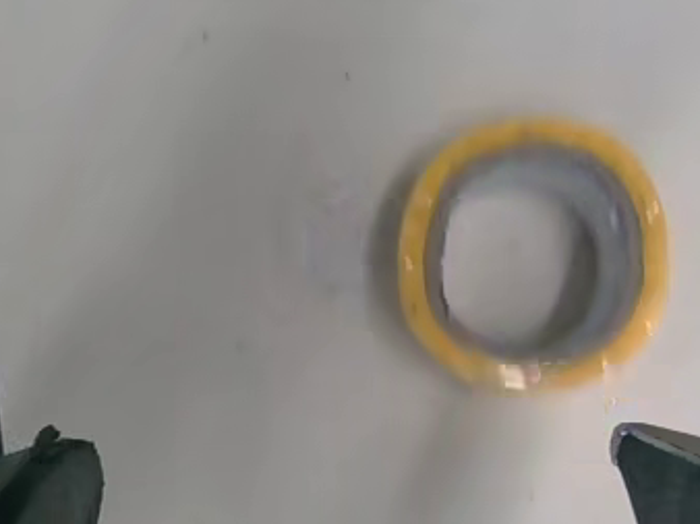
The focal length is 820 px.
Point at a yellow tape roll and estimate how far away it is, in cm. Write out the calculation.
Position in the image: (464, 359)
Edges: (398, 255), (665, 255)
Span in the image = 665 - 398 = 267 px
True span ≈ 4.7 cm
Distance from the camera = focal length · true span / span in the image = 820 · 4.7 / 267 = 14.4 cm
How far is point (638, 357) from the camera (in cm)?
14.5
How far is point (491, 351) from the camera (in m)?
0.147
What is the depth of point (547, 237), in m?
0.147
